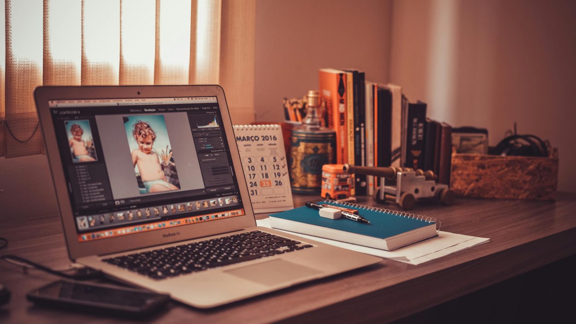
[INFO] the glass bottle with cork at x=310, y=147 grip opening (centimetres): 7
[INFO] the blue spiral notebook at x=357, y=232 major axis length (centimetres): 21
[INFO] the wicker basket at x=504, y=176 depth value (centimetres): 135
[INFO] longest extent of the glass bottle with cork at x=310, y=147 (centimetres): 17
